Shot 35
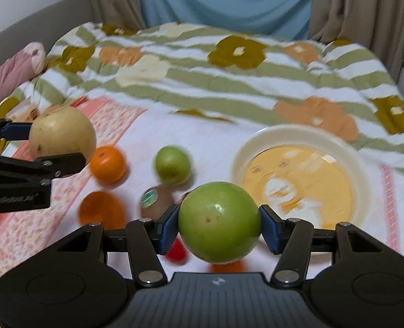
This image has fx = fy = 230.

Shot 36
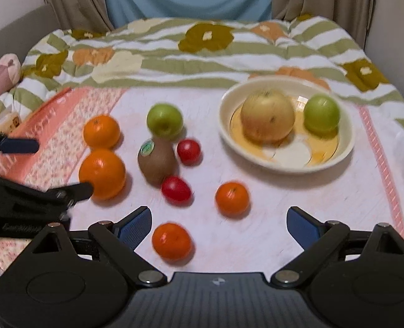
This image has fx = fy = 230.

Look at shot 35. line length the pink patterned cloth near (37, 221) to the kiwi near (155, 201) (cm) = 21.4
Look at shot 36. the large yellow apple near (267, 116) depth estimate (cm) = 26.9
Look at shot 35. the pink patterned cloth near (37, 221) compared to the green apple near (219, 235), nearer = green apple
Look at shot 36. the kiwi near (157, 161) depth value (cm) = 26.7
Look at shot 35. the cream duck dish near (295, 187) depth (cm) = 29.6
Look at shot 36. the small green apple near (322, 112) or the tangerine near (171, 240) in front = tangerine
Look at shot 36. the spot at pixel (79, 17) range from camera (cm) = 124.0
